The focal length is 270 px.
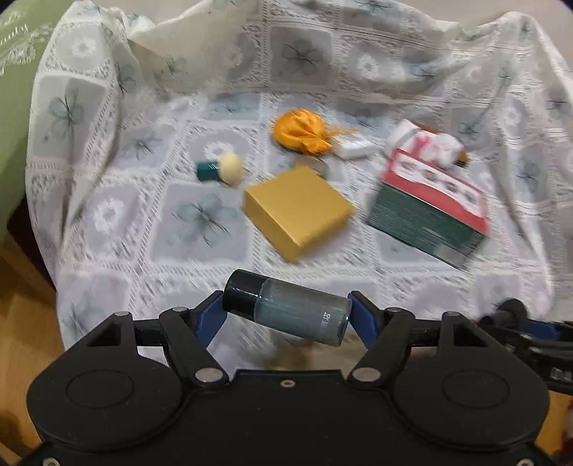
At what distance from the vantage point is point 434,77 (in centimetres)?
40.2

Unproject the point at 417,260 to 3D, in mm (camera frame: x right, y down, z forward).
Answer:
(145, 30, 276)

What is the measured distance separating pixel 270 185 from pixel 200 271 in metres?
0.115

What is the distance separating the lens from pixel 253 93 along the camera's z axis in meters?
0.451

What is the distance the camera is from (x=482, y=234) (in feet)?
0.760

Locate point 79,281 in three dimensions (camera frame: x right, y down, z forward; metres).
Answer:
(-0.223, 0.051, 0.217)

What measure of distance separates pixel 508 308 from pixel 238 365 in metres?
0.230

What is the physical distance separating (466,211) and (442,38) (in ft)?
1.227

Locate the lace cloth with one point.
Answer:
(200, 251)

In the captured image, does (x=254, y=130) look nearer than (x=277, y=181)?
No

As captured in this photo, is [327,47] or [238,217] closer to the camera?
[238,217]

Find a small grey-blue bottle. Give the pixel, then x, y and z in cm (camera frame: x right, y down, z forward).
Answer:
[297, 315], at (0.4, 4.0, 12.5)

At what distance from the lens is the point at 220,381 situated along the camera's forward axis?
0.185 ft

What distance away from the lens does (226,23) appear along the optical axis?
32.8 cm

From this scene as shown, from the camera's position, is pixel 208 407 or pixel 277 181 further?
pixel 277 181

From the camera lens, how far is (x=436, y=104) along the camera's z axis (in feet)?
1.419

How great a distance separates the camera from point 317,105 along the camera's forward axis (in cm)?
46.8

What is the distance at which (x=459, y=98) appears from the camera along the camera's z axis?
1.333ft

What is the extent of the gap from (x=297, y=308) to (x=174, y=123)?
1.257 feet
